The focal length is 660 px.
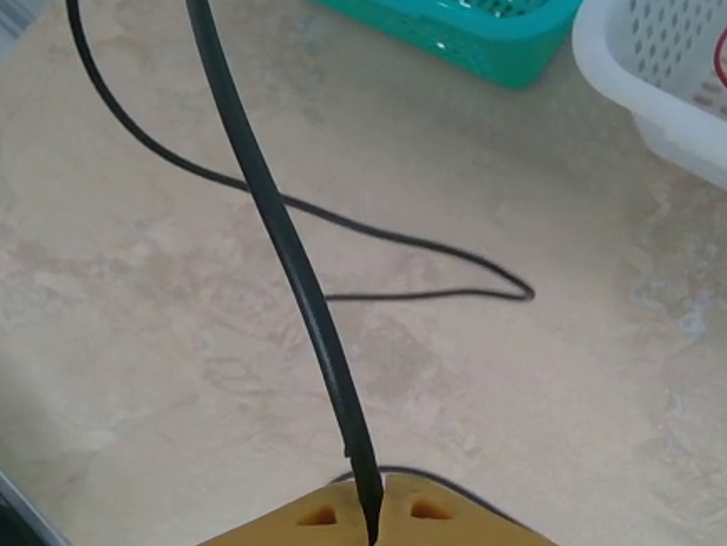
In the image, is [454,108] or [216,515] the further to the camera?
[454,108]

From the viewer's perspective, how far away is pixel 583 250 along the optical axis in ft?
1.188

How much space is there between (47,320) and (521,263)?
0.311 m

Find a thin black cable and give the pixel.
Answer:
[280,238]

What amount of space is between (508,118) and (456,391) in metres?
0.168

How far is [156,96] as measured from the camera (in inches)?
18.90

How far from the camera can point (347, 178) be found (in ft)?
1.365

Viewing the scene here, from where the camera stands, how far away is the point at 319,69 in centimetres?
44.9

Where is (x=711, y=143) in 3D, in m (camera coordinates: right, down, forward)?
(0.137, -0.051, 0.257)

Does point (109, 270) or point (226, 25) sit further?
point (226, 25)

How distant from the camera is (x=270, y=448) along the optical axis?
37.4 cm

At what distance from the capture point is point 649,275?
348 millimetres

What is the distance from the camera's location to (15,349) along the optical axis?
442 millimetres

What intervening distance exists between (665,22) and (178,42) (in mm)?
336

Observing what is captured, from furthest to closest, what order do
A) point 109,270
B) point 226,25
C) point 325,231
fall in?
point 226,25 > point 109,270 > point 325,231

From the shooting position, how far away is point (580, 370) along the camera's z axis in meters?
0.342

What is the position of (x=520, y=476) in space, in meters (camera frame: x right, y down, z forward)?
(0.080, 0.104, 0.334)

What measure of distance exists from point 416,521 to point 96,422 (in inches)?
14.86
